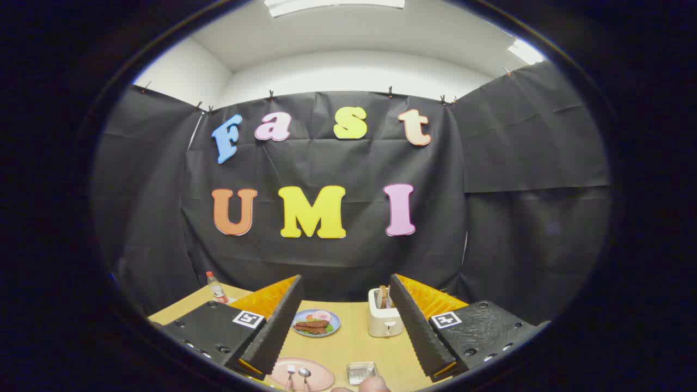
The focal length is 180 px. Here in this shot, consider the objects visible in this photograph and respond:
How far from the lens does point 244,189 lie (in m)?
0.84

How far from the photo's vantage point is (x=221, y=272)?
30.12 inches

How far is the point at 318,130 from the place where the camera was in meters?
0.90

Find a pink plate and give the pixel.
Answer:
(321, 375)

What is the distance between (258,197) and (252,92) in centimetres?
98.6

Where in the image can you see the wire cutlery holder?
(361, 372)

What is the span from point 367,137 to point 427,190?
0.47 metres

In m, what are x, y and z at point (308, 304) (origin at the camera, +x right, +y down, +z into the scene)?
(-0.220, 0.594, 0.683)

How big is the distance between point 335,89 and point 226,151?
852 millimetres

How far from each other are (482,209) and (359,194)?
684 millimetres

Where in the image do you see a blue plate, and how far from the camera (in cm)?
(316, 323), 49.9 cm

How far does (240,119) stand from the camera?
86.5cm

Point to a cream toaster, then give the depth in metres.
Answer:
(385,319), 0.417 metres

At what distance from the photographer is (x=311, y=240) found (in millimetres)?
842

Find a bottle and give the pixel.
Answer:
(216,288)

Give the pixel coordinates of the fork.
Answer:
[291, 373]

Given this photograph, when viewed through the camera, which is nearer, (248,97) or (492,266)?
(492,266)

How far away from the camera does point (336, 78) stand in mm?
965

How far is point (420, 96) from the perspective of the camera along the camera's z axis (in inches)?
37.92

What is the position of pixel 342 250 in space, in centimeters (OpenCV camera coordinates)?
(-5.4, 29.8, 84.8)

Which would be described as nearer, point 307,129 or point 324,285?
point 324,285

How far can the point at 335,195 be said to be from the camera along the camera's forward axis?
0.88 meters

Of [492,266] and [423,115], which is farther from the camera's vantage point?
[423,115]
